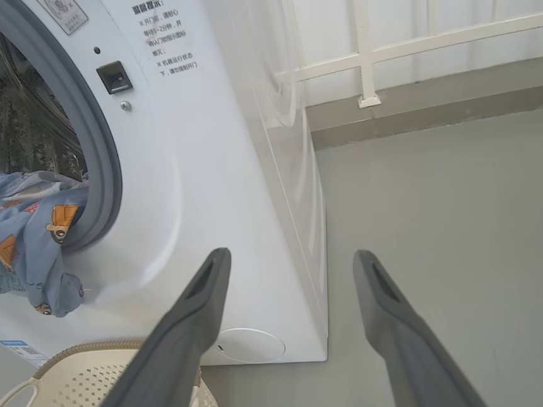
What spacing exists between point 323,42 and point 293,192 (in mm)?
633

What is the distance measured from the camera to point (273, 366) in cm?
47.6

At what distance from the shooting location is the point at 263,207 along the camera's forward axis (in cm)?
27.6

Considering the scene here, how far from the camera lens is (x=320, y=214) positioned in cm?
56.7

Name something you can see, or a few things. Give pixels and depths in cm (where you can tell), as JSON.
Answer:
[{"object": "clothes", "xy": [30, 233], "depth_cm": 32.5}, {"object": "grey rubber ring", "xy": [100, 151]}, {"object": "white railing", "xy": [446, 36], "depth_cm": 76.6}, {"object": "washing machine", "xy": [206, 169], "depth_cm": 25.9}]

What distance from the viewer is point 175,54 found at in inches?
8.13

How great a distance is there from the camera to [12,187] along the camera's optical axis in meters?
0.37

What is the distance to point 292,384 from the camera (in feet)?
1.47

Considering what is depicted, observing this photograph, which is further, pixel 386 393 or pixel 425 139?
pixel 425 139

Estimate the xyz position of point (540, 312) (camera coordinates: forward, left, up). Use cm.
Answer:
(41.0, -38.2, -15.4)

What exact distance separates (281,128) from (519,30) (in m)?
0.82

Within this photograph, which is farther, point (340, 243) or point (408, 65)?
point (408, 65)

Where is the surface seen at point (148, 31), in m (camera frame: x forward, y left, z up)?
(0.200, 0.079, 0.111)

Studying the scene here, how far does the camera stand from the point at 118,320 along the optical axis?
431 millimetres

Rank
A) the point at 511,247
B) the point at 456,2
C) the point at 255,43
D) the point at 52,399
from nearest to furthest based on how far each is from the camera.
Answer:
the point at 255,43 < the point at 52,399 < the point at 511,247 < the point at 456,2

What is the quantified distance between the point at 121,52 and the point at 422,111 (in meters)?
0.80

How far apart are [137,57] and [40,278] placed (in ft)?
0.89

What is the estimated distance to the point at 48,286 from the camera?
13.69 inches
